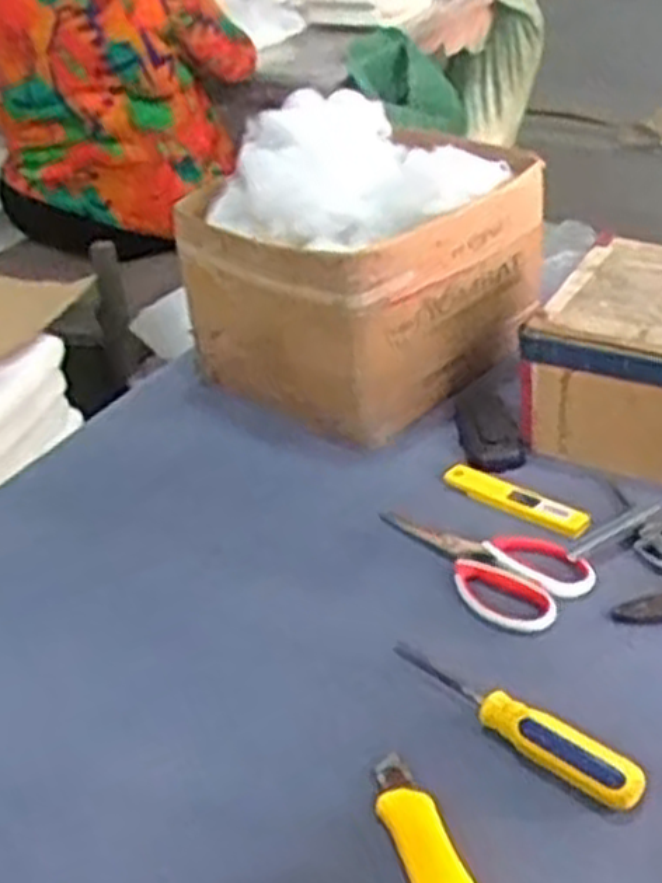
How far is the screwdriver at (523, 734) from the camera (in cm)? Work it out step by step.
Edges: (393, 649), (642, 799)
Real size across the view ≈ 19.0 cm
Size in pixels = √((642 - 393)² + (799 - 649)²) = 291 px
Focal length ≈ 1090 px
Distance from the camera = focal length · real size / size in pixels = 1090 · 19.0 / 291 = 71.2 cm
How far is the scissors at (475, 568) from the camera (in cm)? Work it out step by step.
Edges: (388, 525), (588, 560)
Real size across the view ≈ 16.3 cm
Size in pixels = √((588 - 388)² + (560 - 525)²) = 203 px
Distance from the camera = focal length · real size / size in pixels = 1090 · 16.3 / 203 = 87.5 cm
